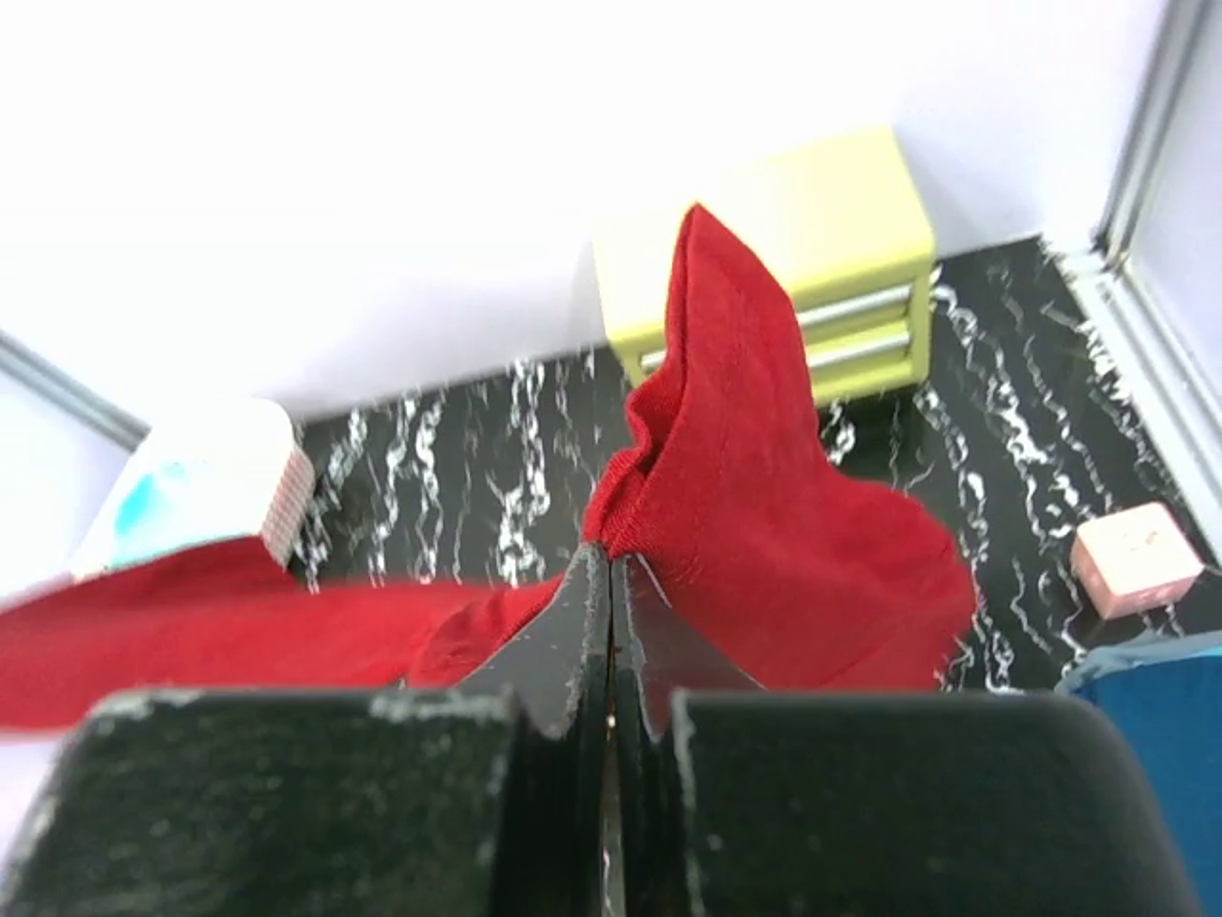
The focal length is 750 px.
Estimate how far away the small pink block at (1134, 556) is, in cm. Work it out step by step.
True span ≈ 7.5 cm
Edges: (1121, 513), (1150, 608)
Span in pixels = √((1150 - 1121)² + (608 - 513)²) = 99 px
Distance from the camera = focal length × true span / span in pixels = 750 × 7.5 / 99 = 56.8 cm
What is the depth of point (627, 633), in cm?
9.8
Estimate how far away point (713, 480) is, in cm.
15.5
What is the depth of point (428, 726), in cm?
3.3
